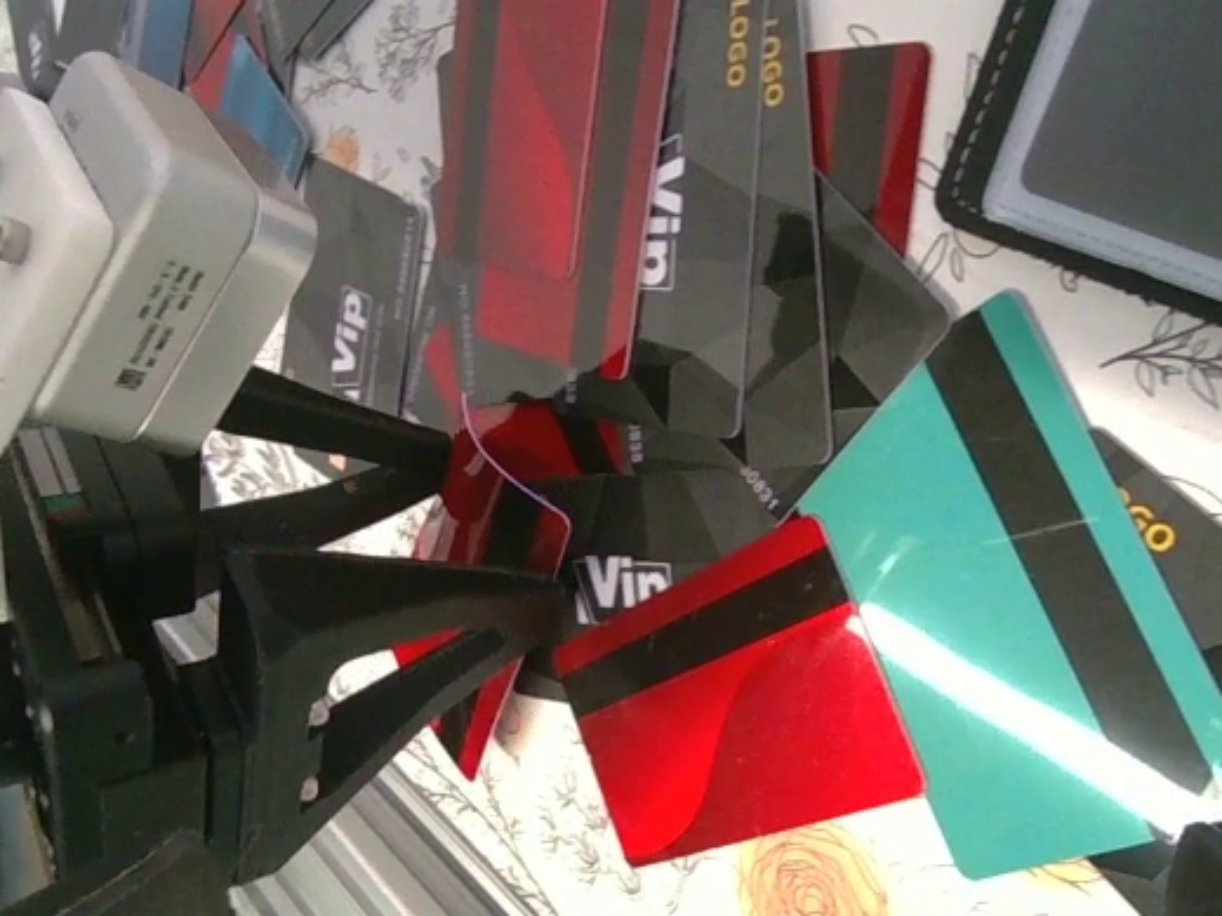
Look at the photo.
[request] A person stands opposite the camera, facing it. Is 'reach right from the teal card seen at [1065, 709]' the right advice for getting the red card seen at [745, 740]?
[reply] yes
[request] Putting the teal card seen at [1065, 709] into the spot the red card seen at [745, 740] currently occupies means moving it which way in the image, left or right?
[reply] left
